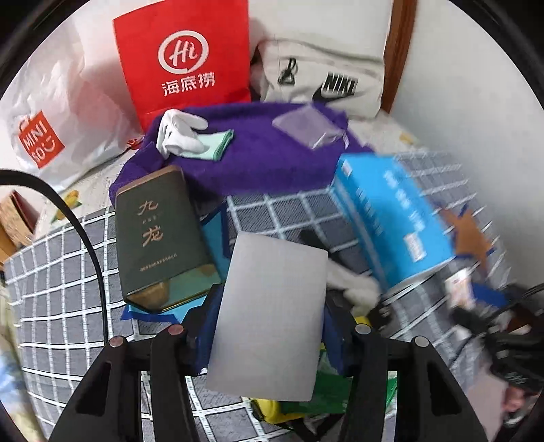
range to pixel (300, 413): 108mm
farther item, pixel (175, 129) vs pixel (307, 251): pixel (175, 129)
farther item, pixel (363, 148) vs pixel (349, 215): pixel (363, 148)
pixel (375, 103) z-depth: 382mm
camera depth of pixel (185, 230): 150mm
